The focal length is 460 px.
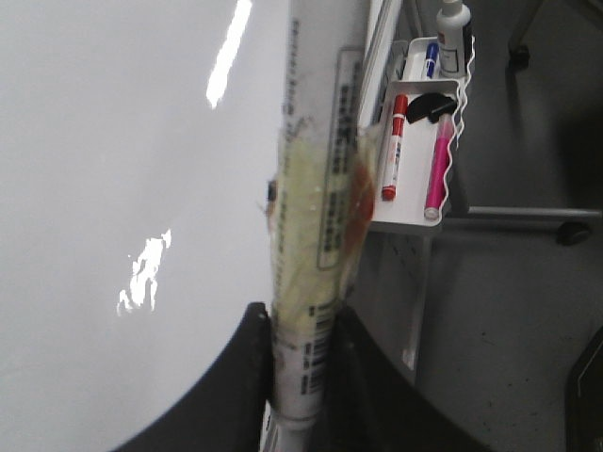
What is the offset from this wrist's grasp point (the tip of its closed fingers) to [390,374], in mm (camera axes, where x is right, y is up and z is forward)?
(16, 3, -32)

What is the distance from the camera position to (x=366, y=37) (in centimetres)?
7.4

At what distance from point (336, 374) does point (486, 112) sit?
4.642ft

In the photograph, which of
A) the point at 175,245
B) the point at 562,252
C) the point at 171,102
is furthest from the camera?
the point at 562,252

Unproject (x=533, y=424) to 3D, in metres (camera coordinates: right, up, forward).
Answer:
(0.470, -0.440, 0.951)

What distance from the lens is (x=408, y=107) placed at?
56.8 centimetres

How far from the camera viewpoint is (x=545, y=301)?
1.064 metres

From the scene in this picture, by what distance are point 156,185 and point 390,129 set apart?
34.7cm

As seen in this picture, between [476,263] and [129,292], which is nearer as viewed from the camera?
[129,292]

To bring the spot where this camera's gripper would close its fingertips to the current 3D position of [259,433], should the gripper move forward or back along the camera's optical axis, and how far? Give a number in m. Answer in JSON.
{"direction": "back", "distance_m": 0.037}

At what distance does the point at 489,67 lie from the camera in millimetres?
1448

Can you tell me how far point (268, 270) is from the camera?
0.296 metres

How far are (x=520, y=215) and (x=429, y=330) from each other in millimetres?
359

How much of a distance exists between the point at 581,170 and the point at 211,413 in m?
1.329

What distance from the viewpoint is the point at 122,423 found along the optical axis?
237 mm

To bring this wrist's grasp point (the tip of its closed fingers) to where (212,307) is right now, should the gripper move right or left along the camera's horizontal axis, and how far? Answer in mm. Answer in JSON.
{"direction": "left", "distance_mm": 52}

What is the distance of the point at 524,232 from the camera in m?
1.165

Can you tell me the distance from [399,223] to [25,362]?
0.351m

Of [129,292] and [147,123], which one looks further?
[147,123]

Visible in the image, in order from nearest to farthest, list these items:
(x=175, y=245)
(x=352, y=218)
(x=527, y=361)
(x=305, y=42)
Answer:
(x=305, y=42) → (x=352, y=218) → (x=175, y=245) → (x=527, y=361)

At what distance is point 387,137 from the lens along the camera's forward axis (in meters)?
0.549

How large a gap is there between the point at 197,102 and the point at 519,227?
1.075 metres

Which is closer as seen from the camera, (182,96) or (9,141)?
(9,141)

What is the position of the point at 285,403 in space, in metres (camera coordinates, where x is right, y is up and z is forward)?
(-0.004, -0.043, 0.101)

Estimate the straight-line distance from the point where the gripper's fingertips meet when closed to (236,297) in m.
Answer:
0.169

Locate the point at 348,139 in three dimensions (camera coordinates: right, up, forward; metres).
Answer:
(0.008, 0.011, 0.078)

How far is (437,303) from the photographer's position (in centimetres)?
115.1
